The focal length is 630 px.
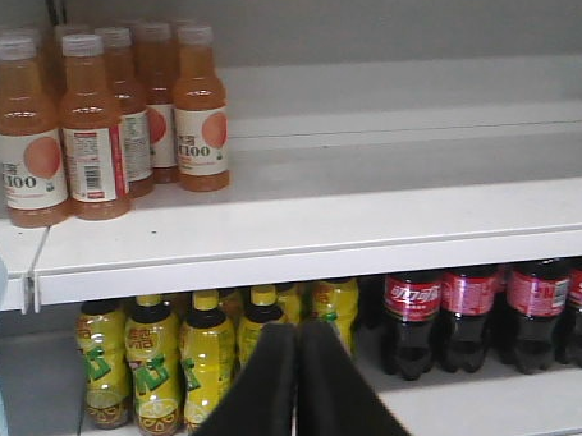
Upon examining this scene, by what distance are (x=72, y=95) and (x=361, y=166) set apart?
39.8 cm

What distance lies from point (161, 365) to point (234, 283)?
0.666 ft

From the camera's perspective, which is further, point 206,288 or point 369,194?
point 369,194

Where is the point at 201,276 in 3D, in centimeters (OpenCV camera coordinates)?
(-9.0, 5.9, 63.8)

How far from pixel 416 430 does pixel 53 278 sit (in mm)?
506

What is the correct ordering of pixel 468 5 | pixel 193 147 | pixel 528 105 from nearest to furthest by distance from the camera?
pixel 193 147
pixel 468 5
pixel 528 105

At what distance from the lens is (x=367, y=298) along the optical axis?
3.142 ft

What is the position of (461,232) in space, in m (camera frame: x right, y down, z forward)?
(0.186, 0.016, 0.695)

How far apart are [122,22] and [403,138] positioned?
1.482 feet

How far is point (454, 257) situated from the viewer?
0.687m

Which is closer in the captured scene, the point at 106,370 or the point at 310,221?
the point at 310,221

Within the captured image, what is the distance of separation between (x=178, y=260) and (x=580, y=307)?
59.9cm

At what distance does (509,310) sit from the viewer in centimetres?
92.3

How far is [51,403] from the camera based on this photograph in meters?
0.889

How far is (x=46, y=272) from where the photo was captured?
0.615 meters

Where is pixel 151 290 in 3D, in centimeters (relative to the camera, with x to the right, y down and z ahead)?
(-13.9, 7.3, 63.2)

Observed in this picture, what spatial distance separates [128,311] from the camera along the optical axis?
0.784 m

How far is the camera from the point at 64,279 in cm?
61.4

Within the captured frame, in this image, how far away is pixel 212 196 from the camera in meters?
0.785

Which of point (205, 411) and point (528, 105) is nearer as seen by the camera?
point (205, 411)

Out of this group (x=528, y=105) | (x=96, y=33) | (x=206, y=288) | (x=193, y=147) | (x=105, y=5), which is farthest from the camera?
(x=528, y=105)

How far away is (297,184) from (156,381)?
0.303m

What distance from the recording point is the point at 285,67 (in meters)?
0.928
